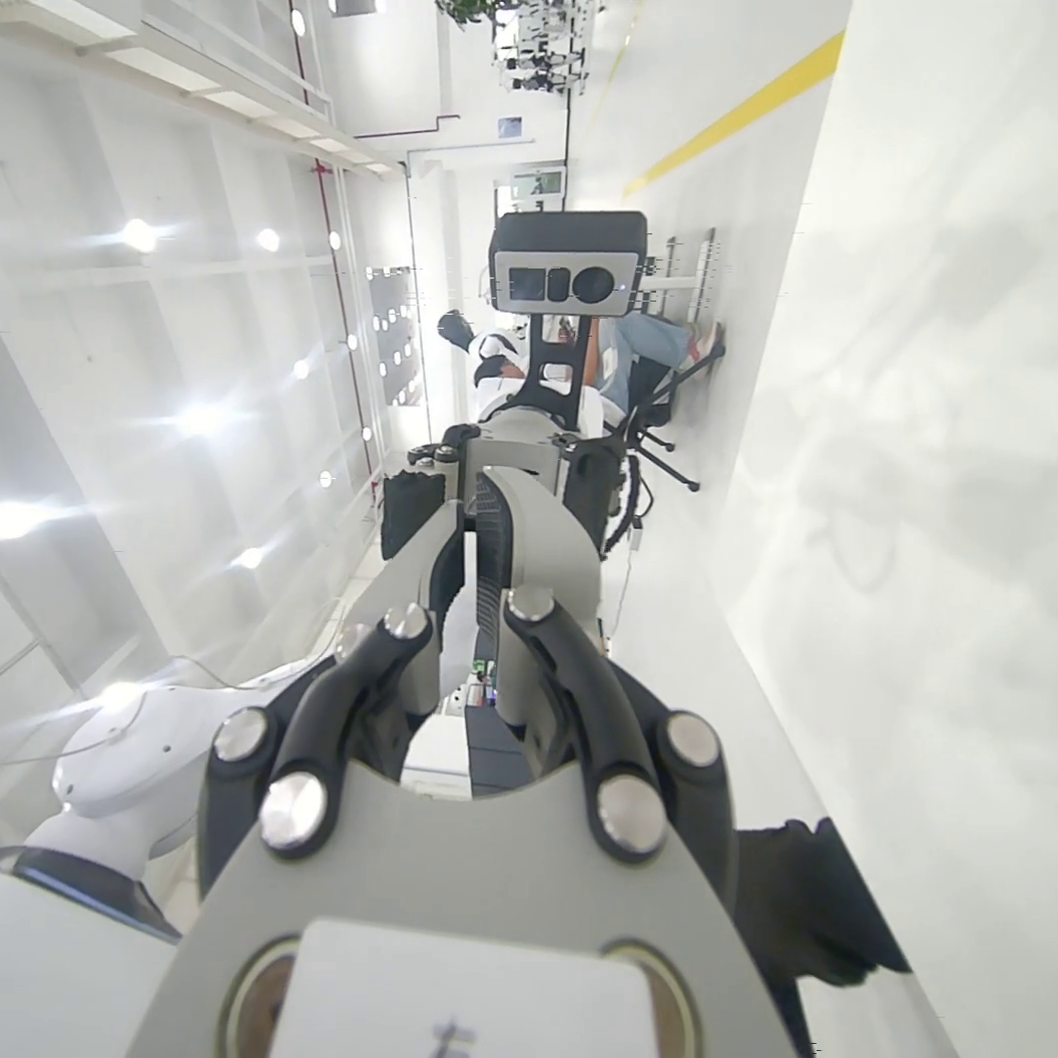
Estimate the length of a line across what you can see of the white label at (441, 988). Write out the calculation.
Actual size: about 3.6 cm
Endpoints: (290, 988), (647, 988)
Apparent size = 647 - 290 = 357 px
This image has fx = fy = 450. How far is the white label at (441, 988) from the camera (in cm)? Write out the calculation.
Depth = focal length * actual size / apparent size = 450 * 3.6 / 357 = 4.5 cm
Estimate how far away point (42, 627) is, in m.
3.376
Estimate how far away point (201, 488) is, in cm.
432.7
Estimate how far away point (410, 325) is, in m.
6.519
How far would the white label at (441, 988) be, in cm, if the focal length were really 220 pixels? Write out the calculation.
Depth = focal length * actual size / apparent size = 220 * 3.6 / 357 = 2.2 cm
